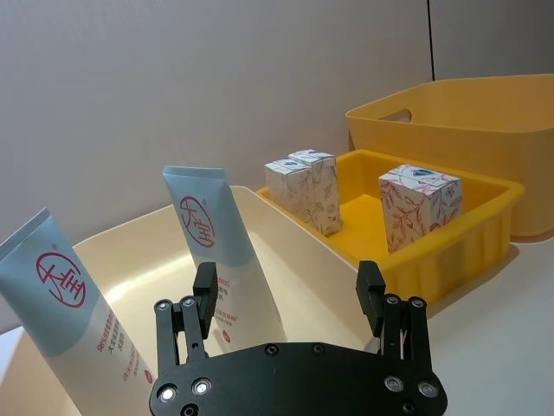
Operator: Is the spot at <297, 326> set back farther from the camera than the spot at <18, 158>?
Robot: Nope.
Operator: How far is the spot at <87, 316> located from the spot at <113, 367>? [m] Round it.
Robot: 0.04
Operator: What is the Euclidean distance between the spot at <288, 49> and the spot at <18, 158>? [m] Round it.
Robot: 0.36
Operator: If I'm looking through this camera, how far away is the spot at <113, 367>? [m] Round it.
Robot: 0.21
Operator: How far does the spot at <87, 316> lie from the point of view of this shot? [m] Round it.
Robot: 0.21
Operator: Looking at this photo, what's the depth of the spot at <194, 117>? [m] Round it.
Robot: 0.44
